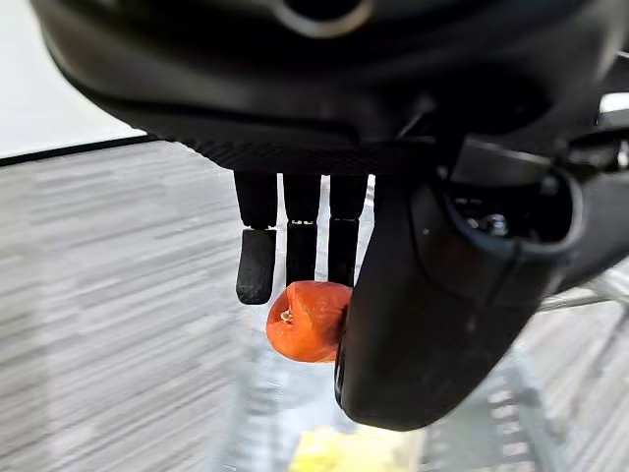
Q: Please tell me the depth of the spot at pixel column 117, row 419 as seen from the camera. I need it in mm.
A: 621 mm
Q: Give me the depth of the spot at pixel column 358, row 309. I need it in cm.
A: 6.9 cm
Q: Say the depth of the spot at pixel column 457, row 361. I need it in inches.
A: 2.5 in
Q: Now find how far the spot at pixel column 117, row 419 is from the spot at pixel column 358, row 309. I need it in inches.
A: 31.1 in
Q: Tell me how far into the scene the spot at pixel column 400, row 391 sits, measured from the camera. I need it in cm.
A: 7.2 cm
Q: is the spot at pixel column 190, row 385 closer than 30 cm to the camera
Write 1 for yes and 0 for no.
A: 0
